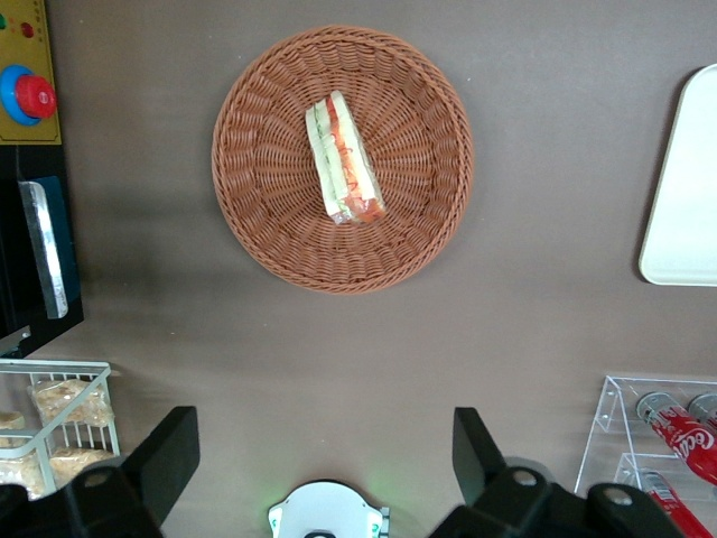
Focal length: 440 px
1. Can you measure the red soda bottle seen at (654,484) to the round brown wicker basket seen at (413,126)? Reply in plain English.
About 56 cm, straight-line.
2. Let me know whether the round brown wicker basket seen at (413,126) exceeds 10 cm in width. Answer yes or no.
yes
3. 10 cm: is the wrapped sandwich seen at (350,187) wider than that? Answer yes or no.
no
